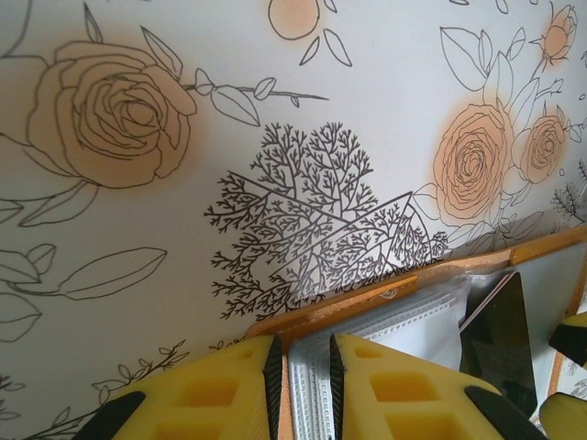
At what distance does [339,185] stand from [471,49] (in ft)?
0.194

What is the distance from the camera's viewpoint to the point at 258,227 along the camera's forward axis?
86 mm

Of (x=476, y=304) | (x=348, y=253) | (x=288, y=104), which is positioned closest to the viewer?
(x=288, y=104)

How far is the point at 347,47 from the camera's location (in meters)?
0.085

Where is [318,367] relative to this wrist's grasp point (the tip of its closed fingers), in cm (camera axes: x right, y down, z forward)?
(0.4, 0.5, 0.2)

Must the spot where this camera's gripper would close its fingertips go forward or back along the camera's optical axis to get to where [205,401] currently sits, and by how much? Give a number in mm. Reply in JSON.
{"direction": "back", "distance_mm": 23}

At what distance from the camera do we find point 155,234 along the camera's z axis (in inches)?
2.92

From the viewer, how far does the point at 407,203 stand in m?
0.108

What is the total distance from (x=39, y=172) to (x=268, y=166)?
0.144ft

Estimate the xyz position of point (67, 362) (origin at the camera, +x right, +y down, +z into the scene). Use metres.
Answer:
(-0.047, 0.029, 0.072)

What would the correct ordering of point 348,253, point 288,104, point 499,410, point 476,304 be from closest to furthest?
1. point 499,410
2. point 288,104
3. point 348,253
4. point 476,304

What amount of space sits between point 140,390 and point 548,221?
0.166m

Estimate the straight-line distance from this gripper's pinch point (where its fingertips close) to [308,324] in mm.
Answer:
7

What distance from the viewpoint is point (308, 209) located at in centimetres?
9.1

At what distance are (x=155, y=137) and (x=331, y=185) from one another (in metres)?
0.044

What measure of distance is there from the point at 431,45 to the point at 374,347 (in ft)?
0.265

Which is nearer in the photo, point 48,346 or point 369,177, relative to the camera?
point 48,346

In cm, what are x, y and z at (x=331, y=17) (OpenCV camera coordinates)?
(0.8, -4.6, 8.1)

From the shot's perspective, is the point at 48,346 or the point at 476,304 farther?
the point at 476,304

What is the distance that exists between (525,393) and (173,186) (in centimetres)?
17.1

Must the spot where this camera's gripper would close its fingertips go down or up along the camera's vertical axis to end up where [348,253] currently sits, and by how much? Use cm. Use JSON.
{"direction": "up", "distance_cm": 2.5}

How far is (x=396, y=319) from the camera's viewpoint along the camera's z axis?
104 mm

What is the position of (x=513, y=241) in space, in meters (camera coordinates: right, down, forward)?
(0.087, 0.008, 0.143)

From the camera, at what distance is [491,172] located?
124mm

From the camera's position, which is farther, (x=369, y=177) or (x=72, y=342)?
(x=369, y=177)

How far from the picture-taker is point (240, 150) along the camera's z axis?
0.258 feet

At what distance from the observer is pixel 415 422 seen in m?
0.056
